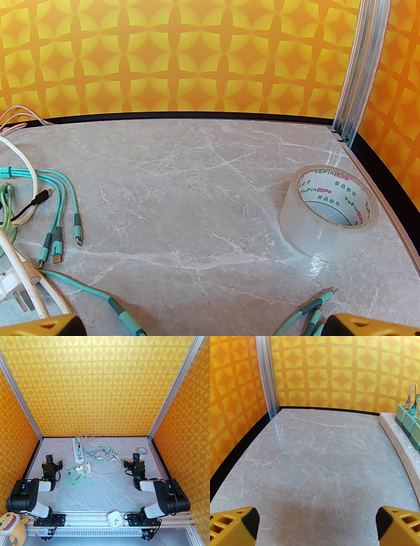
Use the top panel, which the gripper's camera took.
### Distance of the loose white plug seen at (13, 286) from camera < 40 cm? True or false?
true

